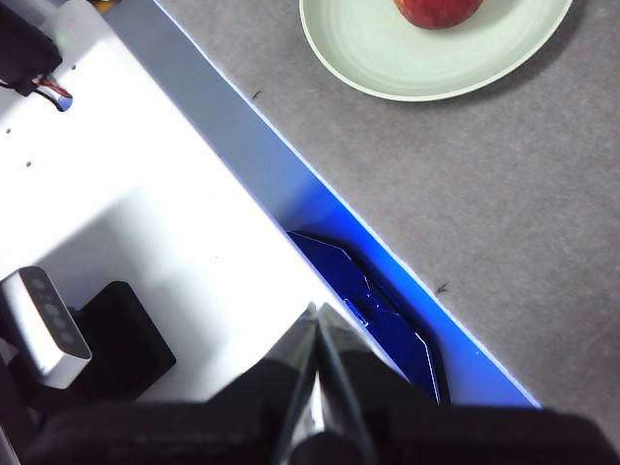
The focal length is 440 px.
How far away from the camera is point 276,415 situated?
0.07 metres

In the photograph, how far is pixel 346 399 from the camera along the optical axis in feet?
0.28

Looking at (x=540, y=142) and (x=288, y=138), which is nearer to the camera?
(x=540, y=142)

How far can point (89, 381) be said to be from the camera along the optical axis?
315 millimetres

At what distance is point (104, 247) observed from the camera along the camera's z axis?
1.274 feet

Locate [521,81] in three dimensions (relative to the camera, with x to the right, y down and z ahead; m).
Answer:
(0.150, -0.108, 0.314)

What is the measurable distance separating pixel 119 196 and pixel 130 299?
9.5 cm

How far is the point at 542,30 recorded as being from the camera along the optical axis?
0.30m

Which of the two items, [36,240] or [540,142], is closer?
[540,142]

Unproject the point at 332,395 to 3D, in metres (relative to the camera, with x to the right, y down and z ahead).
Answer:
(0.005, 0.037, 0.101)

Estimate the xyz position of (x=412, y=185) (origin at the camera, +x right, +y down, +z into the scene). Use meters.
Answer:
(0.075, -0.035, 0.323)

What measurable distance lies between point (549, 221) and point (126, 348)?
319 mm

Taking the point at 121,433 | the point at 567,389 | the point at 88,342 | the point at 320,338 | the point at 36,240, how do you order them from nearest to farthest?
the point at 121,433 → the point at 320,338 → the point at 567,389 → the point at 88,342 → the point at 36,240

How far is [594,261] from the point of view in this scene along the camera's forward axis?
278mm

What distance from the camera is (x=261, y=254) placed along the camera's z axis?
34.5cm

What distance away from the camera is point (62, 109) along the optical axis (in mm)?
434

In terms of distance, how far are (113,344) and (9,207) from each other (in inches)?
7.48

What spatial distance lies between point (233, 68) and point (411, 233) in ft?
0.70

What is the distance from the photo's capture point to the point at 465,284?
11.77 inches

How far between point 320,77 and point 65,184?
253 mm

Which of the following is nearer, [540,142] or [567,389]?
[567,389]

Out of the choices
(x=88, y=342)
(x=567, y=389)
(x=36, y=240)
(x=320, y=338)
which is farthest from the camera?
(x=36, y=240)

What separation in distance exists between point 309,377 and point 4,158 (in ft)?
1.51
